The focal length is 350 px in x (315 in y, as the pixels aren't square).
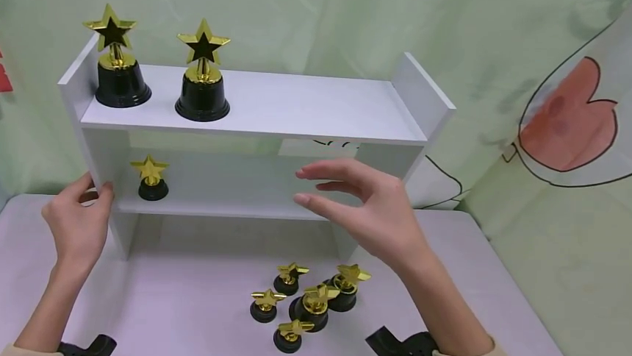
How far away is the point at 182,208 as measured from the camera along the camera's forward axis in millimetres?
520

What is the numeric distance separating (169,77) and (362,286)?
0.507 m

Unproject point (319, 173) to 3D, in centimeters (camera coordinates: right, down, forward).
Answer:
(0.3, -0.5, 37.1)

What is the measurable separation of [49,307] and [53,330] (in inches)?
1.09

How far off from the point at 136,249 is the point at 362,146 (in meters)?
0.474

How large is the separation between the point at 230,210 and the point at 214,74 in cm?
25.8

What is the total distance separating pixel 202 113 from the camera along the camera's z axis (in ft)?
1.293

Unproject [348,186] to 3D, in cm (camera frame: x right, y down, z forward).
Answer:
(3.5, 1.1, 40.7)

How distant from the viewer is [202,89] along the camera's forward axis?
37.5cm

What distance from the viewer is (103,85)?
1.207ft

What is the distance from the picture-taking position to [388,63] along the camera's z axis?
54.1cm

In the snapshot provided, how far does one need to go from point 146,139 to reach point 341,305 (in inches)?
18.33

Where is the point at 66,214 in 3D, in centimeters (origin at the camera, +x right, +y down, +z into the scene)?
(-28.7, 4.8, 36.2)

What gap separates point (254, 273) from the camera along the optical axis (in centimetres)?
64.3

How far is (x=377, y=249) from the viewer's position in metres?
0.337

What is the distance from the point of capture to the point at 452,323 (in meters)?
0.345

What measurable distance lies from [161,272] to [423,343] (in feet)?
1.458

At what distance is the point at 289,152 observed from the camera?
675 millimetres
